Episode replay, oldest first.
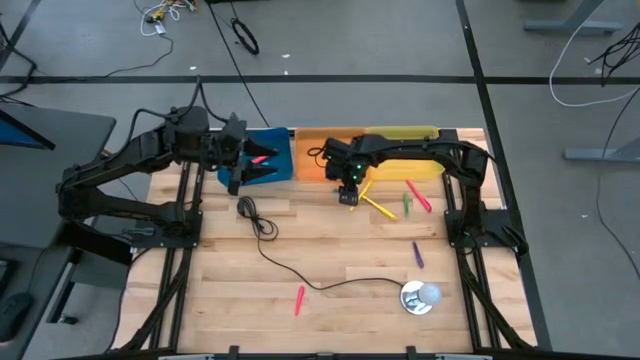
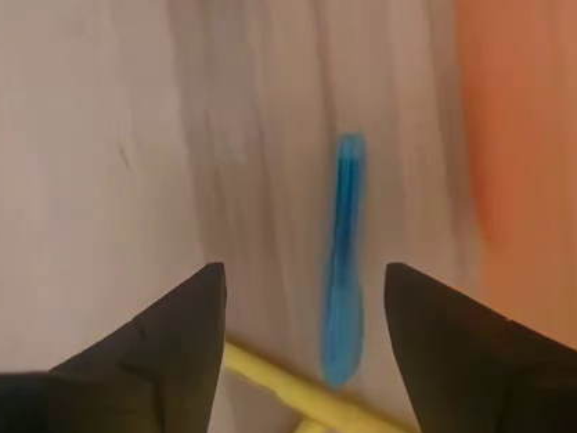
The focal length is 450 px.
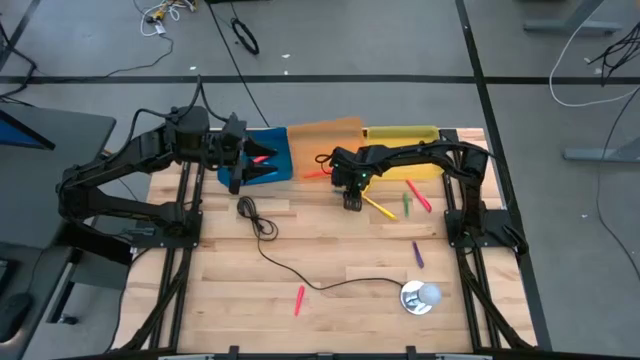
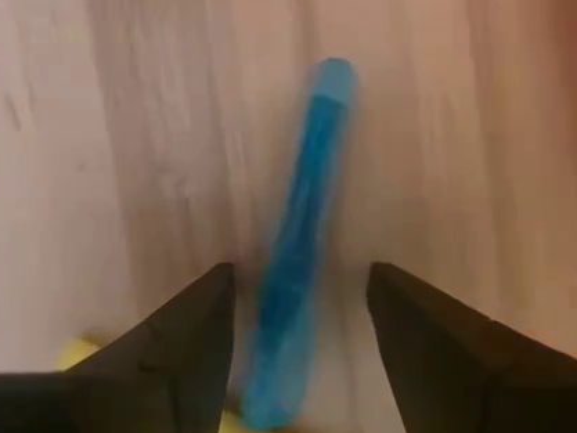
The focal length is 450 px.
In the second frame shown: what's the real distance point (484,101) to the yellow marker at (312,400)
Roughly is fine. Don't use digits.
twelve centimetres
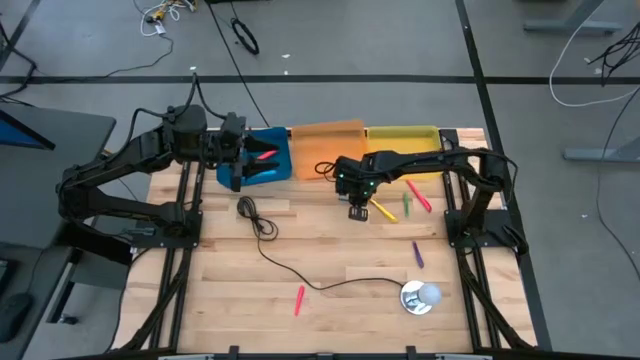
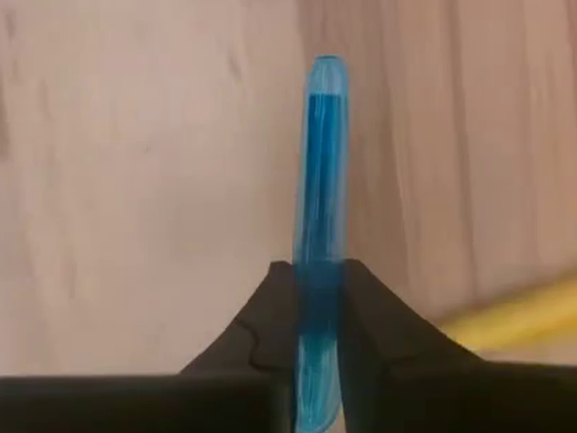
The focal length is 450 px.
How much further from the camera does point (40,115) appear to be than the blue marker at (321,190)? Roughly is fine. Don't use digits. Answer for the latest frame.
five centimetres
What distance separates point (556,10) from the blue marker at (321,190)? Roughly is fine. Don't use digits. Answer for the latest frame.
twelve centimetres
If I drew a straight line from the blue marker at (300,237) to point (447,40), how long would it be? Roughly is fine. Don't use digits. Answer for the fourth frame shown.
six centimetres
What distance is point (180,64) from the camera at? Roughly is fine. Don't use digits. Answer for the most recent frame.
sixteen centimetres
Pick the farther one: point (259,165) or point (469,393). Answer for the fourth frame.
point (259,165)
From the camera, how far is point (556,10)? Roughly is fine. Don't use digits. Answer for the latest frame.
fifteen centimetres
